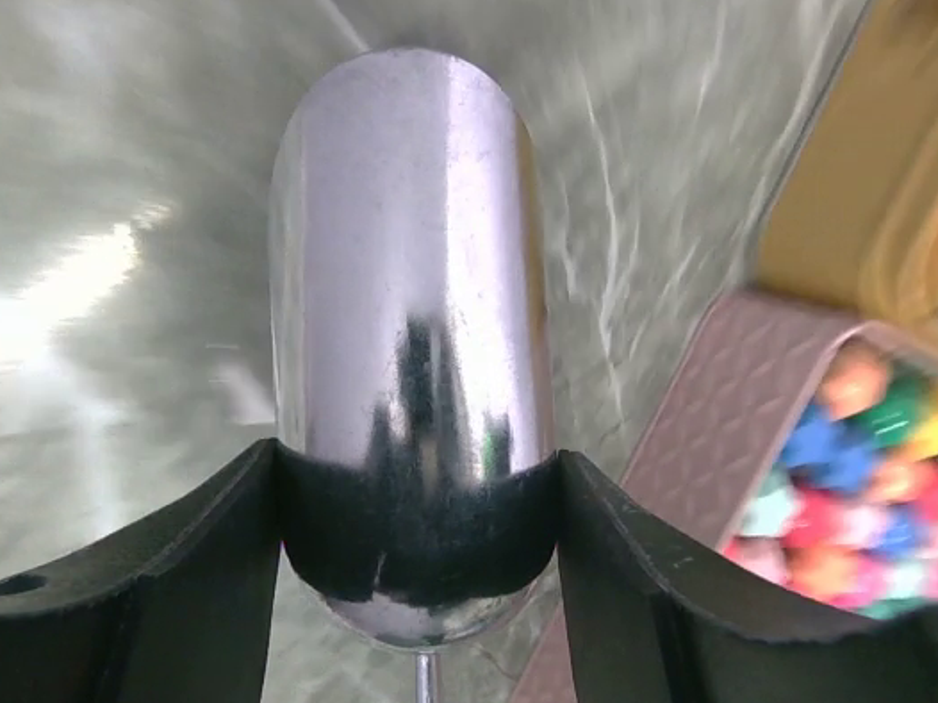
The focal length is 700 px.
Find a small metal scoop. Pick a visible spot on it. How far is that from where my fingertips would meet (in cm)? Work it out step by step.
Where the fingertips would meet: pixel (428, 464), depth ≈ 14.9 cm
Small metal scoop: pixel (409, 304), depth ≈ 11.9 cm
Ahead = object depth - fingertip depth = 11.9 - 14.9 = -3.0 cm
Right of the fingertips ≈ -0.2 cm
Down from the fingertips ≈ -3.1 cm
Straight-line distance = √(ahead² + right² + down²) = √((-3.0)² + (-0.2)² + (-3.1)²) = 4.3 cm
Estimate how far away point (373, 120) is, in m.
0.12
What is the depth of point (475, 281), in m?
0.12
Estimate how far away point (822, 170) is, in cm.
20.6
